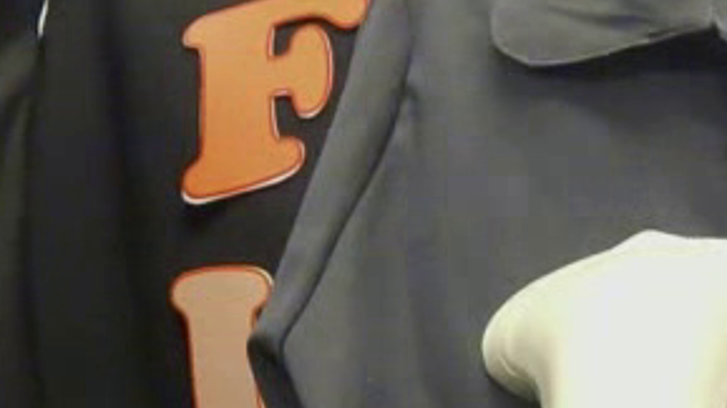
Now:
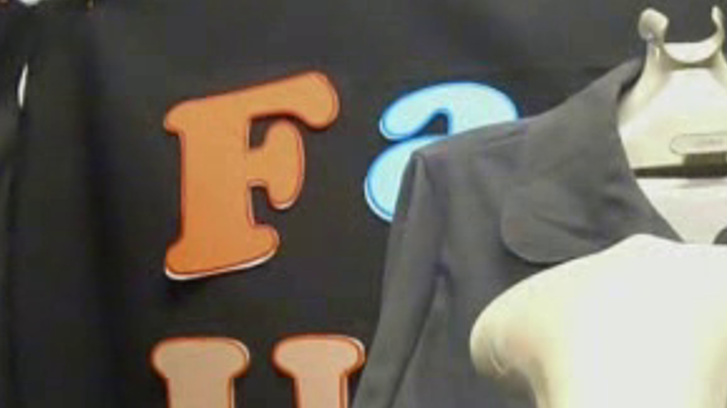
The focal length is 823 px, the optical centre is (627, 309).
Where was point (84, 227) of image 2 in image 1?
[105, 164]
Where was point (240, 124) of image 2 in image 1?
[263, 32]
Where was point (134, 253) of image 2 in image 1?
[155, 184]
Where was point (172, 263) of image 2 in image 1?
[189, 186]
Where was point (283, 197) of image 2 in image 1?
[310, 105]
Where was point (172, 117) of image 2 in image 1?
[191, 32]
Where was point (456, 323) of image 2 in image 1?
[421, 172]
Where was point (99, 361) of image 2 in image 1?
[121, 305]
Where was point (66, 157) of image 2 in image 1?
[86, 91]
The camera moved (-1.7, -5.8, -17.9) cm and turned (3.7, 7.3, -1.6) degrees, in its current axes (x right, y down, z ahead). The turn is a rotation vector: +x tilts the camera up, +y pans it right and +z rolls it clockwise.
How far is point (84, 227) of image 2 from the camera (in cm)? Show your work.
In image 1: (105, 164)
Lens distortion: too large to triangulate
Estimated depth ≈ 107.1 cm
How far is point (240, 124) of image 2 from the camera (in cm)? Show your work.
In image 1: (263, 32)
Lens distortion: too large to triangulate
Estimated depth ≈ 112.8 cm
